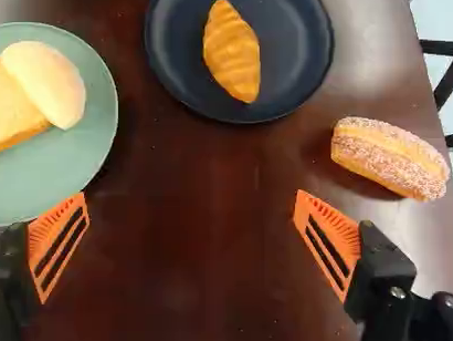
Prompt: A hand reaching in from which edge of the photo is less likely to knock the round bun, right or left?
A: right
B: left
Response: A

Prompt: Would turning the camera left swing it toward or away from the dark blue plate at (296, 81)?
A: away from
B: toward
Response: A

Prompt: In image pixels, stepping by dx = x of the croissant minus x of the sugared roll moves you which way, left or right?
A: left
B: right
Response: A

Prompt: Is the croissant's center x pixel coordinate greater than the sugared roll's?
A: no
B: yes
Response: A

